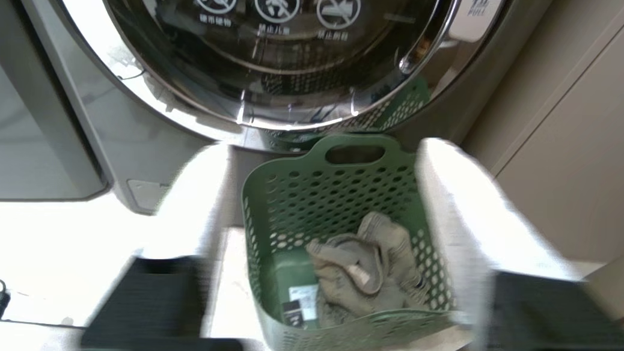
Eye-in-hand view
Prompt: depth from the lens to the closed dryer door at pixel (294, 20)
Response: Depth: 48.7 centimeters.

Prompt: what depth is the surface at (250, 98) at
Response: The camera is 57.7 centimeters from the surface at (250, 98).

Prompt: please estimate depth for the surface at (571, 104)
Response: Roughly 56.6 centimeters.

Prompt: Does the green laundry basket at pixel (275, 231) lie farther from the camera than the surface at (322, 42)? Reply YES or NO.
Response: YES

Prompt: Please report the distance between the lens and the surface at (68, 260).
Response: Close to 81.3 centimeters.

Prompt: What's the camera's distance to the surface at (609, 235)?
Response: Maybe 87.3 centimeters.

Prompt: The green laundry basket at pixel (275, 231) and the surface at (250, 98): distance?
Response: roughly 30.4 centimeters

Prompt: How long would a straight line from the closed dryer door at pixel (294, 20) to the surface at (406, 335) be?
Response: My estimate is 52.9 centimeters.

